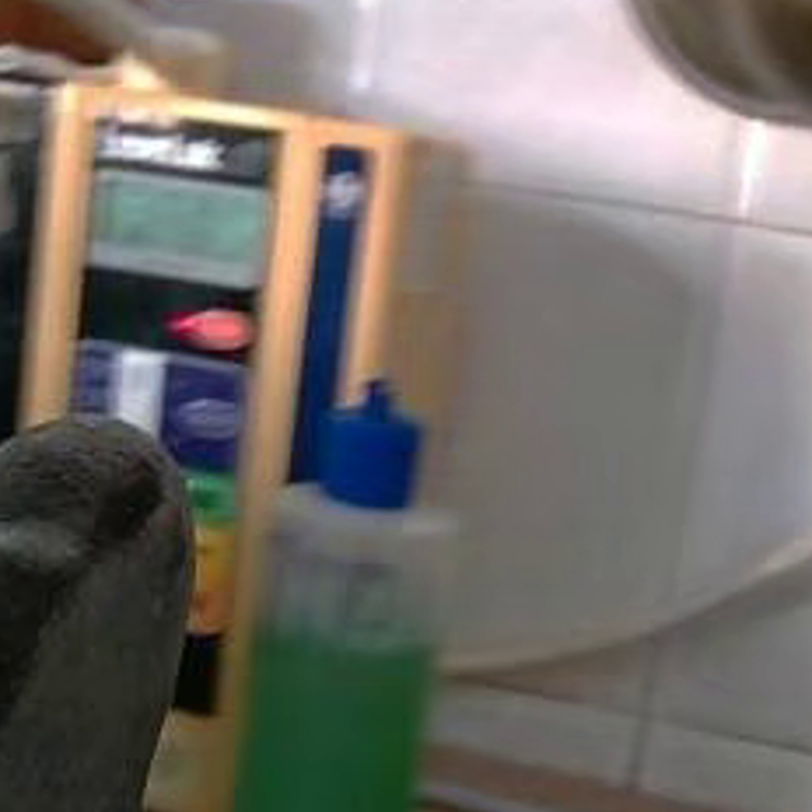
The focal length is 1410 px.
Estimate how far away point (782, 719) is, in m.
0.656
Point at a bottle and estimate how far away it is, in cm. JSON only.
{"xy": [320, 764], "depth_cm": 42.4}
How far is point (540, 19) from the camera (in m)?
0.638
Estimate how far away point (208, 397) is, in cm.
50.1
